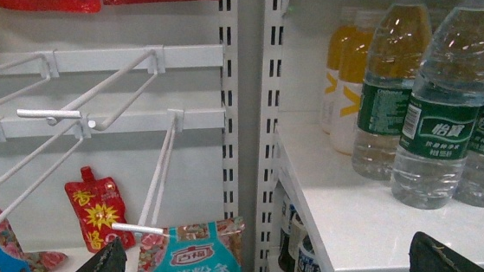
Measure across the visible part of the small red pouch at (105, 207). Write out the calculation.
Real span ≈ 9.1 cm
Edges: (77, 218), (123, 201)
Span in pixels = √((123 - 77)² + (218 - 201)²) = 49 px
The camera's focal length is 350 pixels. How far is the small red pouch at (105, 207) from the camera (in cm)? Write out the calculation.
Distance from the camera = focal length · real span / span in pixels = 350 · 9.1 / 49 = 65.0 cm
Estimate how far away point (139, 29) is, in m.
0.497
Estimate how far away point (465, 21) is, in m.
0.302
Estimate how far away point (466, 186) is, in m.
0.377
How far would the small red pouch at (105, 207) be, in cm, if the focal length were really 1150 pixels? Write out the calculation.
Distance from the camera = focal length · real span / span in pixels = 1150 · 9.1 / 49 = 213.6 cm
